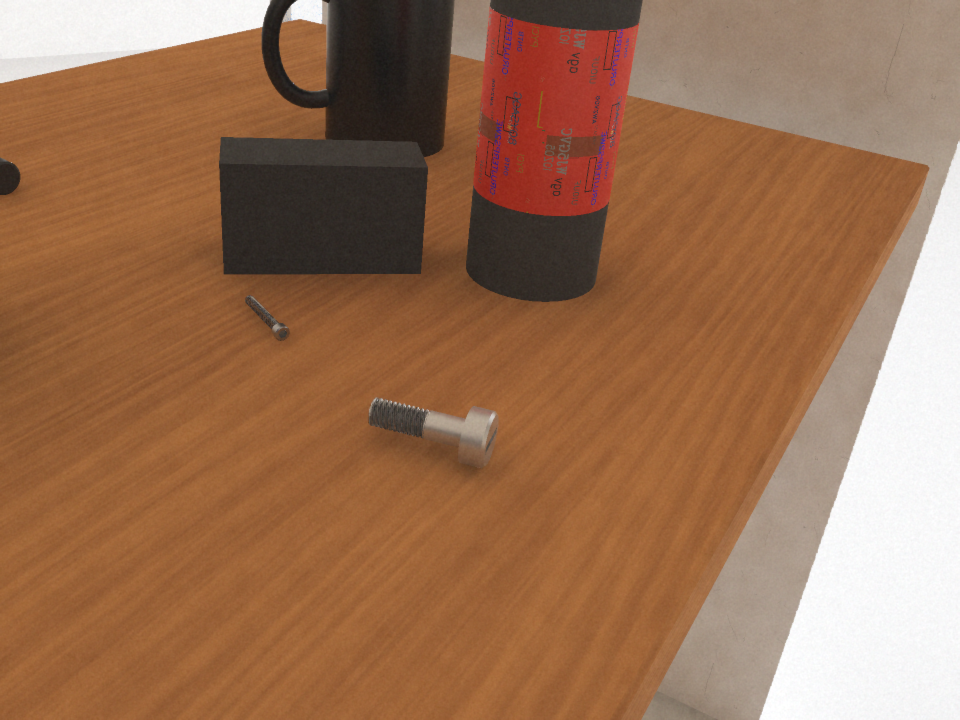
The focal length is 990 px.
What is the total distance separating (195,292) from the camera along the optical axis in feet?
1.343

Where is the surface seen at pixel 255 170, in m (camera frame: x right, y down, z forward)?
(-0.091, -0.077, 0.405)

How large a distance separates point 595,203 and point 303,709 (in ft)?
0.826

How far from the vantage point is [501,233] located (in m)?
0.420

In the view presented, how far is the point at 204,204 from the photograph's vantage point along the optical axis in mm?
489

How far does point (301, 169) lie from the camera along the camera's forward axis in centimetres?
40.9

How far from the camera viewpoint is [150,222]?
0.465 m

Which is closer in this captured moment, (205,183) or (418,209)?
(418,209)

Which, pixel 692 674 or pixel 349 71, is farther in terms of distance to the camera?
pixel 692 674

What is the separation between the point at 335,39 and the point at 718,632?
67.8 cm

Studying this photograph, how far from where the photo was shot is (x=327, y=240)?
42.7cm

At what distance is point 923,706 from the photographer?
1047 mm

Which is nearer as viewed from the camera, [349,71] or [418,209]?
[418,209]

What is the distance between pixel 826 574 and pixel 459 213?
893 mm

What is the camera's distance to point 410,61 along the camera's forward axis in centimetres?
54.3

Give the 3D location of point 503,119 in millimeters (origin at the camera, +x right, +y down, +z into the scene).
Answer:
(9, -96, 399)

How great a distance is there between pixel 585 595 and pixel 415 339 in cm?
14.8
